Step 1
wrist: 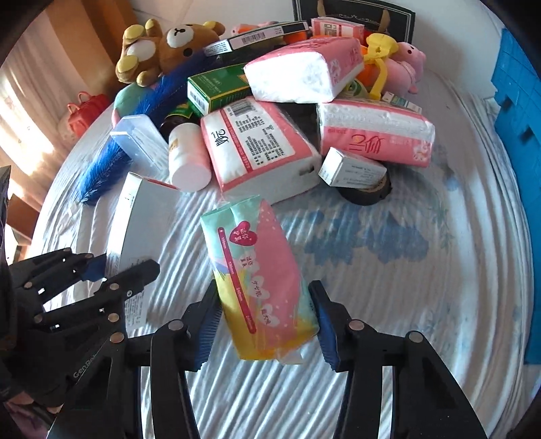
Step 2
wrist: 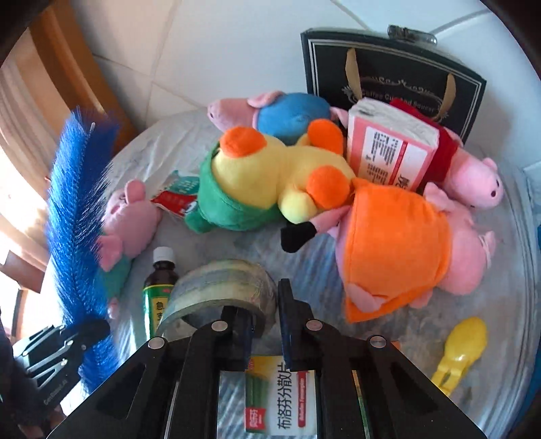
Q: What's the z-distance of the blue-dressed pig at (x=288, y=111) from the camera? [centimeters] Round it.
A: ~22 cm
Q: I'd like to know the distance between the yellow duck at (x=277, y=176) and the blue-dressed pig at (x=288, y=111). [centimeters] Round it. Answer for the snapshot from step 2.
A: ~11 cm
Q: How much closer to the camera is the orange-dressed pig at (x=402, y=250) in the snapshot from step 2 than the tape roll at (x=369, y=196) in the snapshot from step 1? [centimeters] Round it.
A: 4 cm
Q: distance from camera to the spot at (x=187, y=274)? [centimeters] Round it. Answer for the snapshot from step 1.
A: ~18 cm
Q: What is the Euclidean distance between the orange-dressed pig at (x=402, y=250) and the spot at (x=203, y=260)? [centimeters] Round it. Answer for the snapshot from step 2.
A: ~20 cm
